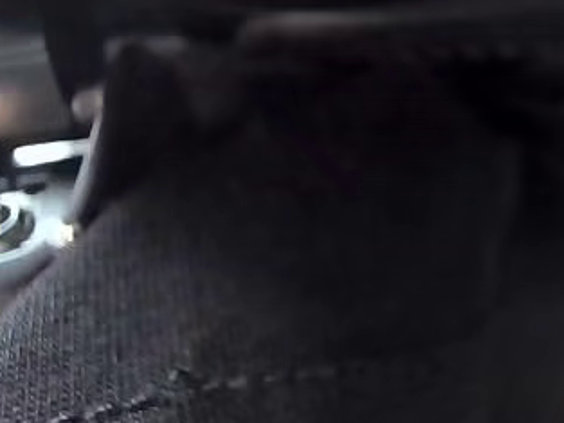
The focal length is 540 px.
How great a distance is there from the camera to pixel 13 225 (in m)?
0.070

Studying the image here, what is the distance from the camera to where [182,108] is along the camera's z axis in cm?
7.0

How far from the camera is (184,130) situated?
70 millimetres

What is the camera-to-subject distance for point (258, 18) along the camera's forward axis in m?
0.063

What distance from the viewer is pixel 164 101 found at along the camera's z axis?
69 millimetres

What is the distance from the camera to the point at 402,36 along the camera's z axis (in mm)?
63

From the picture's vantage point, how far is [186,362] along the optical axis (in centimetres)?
5.5

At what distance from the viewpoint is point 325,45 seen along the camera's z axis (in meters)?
0.066

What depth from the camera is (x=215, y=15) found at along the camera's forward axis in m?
0.063
